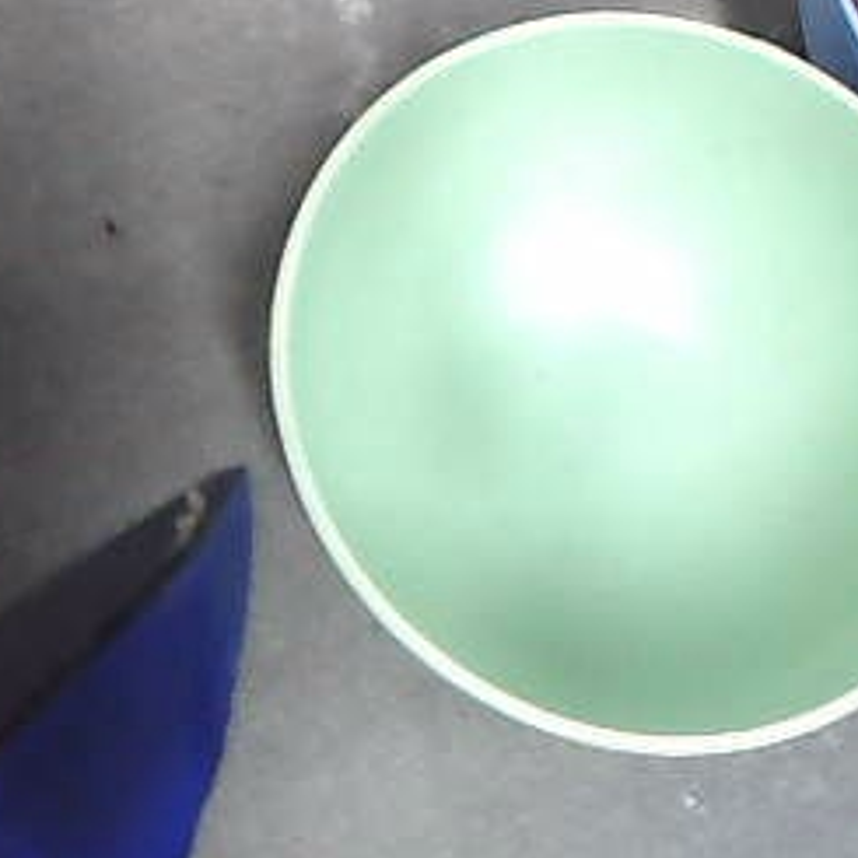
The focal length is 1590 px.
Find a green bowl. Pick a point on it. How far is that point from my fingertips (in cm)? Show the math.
Where the fingertips would meet: at (589, 515), depth ≈ 13.3 cm
Green bowl: at (639, 330), depth ≈ 37.7 cm
Forward = object depth - fingertip depth = 37.7 - 13.3 = 24.4 cm
Right of the fingertips ≈ 1.2 cm
Down from the fingertips ≈ 0.6 cm
Distance = sqrt(forward^2 + right^2 + down^2) = sqrt(24.4^2 + 1.2^2 + 0.6^2) = 24.4 cm
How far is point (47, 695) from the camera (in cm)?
9.2
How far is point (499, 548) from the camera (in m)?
0.339
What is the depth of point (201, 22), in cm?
40.9
